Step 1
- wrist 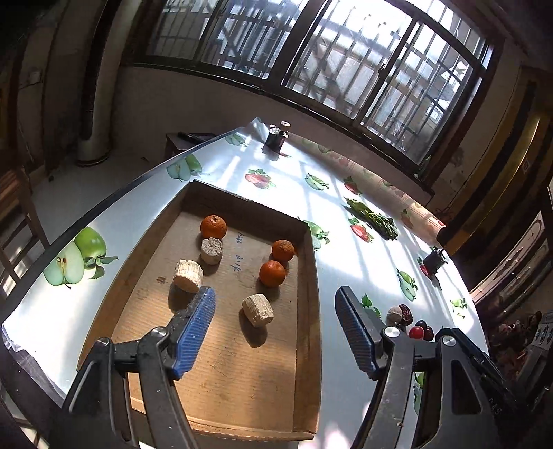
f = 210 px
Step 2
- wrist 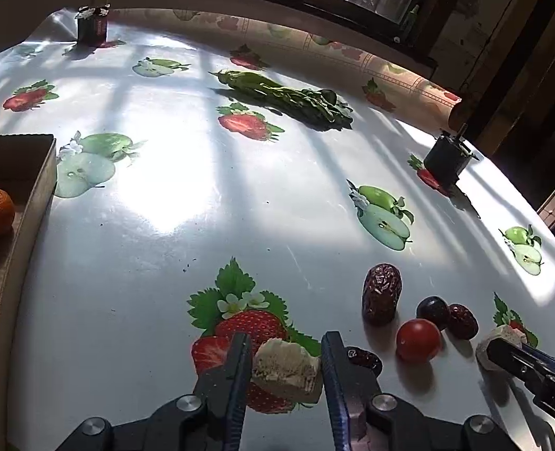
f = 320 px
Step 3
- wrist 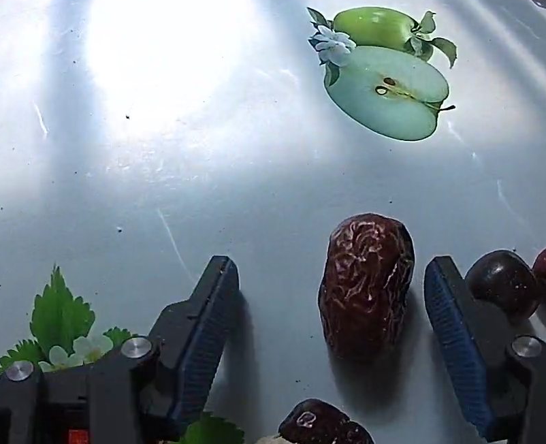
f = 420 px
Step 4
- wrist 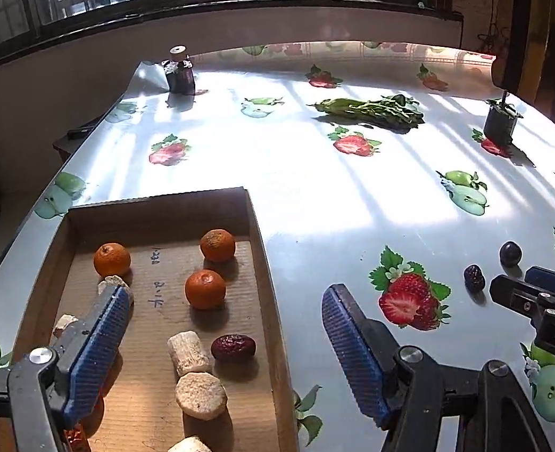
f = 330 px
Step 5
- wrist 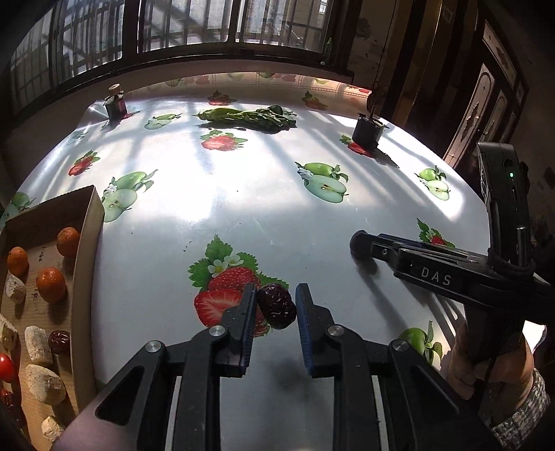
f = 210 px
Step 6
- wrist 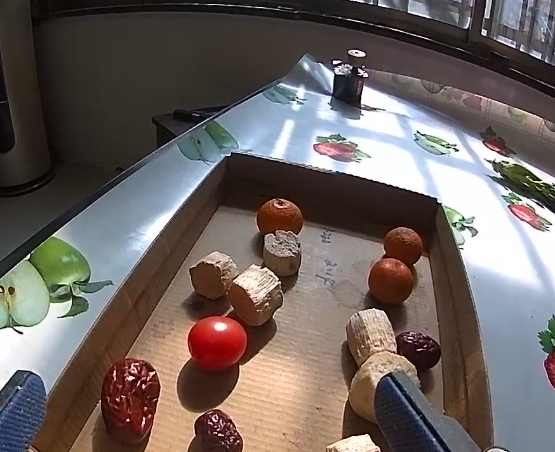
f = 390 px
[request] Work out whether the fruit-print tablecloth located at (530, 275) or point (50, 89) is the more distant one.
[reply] Point (50, 89).
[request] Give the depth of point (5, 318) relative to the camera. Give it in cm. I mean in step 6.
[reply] 19.4 cm.
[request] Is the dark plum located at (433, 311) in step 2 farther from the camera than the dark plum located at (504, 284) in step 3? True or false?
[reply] True.
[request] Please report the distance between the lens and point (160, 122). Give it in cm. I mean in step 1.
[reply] 128.6 cm.
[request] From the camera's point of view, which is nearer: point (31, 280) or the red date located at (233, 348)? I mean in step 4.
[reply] The red date located at (233, 348).
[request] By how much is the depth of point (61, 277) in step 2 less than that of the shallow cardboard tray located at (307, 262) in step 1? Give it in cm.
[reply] 14.3 cm.
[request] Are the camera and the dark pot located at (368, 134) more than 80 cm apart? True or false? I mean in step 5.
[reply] False.
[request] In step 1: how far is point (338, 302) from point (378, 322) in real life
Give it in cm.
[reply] 3.1 cm.
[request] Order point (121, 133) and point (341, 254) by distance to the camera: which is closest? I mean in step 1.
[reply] Point (341, 254).
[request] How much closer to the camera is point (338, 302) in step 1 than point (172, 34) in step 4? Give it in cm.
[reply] 97.2 cm.
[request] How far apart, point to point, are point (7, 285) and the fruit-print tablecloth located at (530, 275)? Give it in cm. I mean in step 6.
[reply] 44.3 cm.
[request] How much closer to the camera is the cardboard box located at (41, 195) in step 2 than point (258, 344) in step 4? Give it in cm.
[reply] 8.0 cm.
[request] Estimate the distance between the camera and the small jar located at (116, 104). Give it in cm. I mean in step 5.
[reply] 35.4 cm.
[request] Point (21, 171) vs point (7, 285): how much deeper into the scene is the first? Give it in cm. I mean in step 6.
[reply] 138.7 cm.
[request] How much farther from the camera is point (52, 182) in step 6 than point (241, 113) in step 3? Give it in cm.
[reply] 157.4 cm.
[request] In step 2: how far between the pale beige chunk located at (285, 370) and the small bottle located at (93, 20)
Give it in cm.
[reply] 59.4 cm.
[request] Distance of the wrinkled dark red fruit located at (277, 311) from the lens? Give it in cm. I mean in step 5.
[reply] 11.3 cm.
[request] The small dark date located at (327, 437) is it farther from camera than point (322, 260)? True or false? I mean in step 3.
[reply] False.
